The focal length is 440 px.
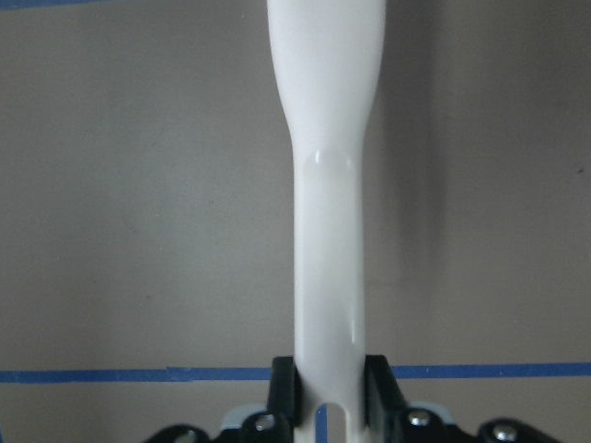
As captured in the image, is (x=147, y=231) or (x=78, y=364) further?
(x=78, y=364)

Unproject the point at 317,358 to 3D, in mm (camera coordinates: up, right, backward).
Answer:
(-45, 7, -145)

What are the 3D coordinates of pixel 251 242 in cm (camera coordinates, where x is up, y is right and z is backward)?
(-1.3, -2.7, -26.9)

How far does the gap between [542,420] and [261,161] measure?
0.25 metres

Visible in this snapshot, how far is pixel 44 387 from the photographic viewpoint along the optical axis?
309 millimetres

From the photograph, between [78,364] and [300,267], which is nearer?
[300,267]

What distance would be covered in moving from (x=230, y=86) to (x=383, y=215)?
114 mm

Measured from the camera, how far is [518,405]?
0.29m

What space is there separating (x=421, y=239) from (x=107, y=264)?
195 millimetres

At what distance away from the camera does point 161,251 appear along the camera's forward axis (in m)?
0.27

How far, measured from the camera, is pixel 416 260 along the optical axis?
266mm

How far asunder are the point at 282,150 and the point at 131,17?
10.7 centimetres

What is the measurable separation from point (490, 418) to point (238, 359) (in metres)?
0.17

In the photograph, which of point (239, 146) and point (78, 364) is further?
point (78, 364)

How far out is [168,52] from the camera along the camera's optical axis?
0.790ft

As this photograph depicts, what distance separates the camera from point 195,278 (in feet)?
0.91

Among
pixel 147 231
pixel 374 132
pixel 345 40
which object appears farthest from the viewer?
pixel 147 231

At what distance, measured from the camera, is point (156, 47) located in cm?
24.0

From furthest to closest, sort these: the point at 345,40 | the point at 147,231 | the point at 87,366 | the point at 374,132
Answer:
1. the point at 87,366
2. the point at 147,231
3. the point at 374,132
4. the point at 345,40

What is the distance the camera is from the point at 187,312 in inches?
11.23

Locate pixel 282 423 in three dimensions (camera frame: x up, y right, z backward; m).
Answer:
(-0.051, -0.003, -0.111)

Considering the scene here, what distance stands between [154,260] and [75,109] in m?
0.10

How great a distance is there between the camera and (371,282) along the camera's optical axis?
0.27m
